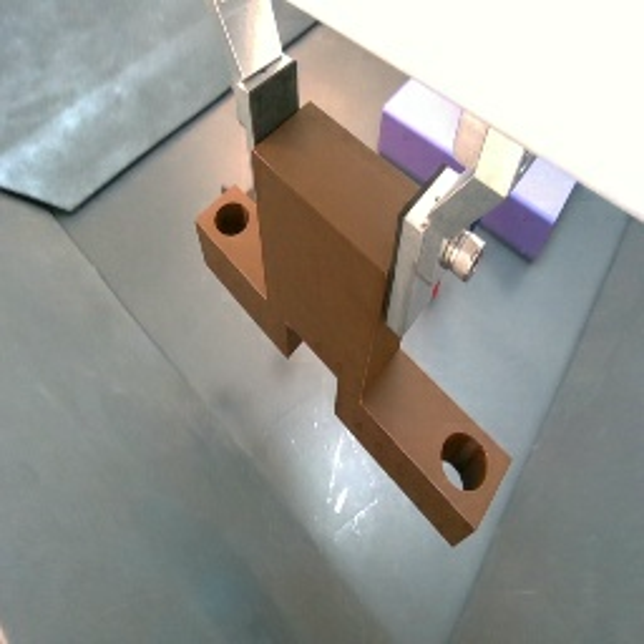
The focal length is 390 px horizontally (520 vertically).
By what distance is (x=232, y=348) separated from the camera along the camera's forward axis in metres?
0.42

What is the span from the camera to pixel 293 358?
0.42 m

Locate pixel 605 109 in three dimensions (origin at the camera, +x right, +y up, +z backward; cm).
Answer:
(4.4, 2.4, -5.9)

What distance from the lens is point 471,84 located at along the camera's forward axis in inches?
2.83

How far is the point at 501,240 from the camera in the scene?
0.49 metres

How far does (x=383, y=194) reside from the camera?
0.442ft

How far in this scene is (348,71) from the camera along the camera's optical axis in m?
0.63

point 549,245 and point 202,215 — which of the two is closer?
point 202,215

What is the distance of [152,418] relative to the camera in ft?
1.10

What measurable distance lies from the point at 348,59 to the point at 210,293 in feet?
1.31

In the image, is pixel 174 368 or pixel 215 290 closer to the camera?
pixel 174 368

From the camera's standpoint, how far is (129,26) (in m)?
0.53

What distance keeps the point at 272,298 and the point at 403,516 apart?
0.24m

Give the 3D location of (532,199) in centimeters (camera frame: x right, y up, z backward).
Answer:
(24.5, 10.3, -43.9)

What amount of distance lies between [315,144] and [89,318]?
12.96 inches

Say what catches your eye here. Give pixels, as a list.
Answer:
- board (449, 139)

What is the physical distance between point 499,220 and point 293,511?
0.35 metres

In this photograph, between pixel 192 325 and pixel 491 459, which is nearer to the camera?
pixel 491 459
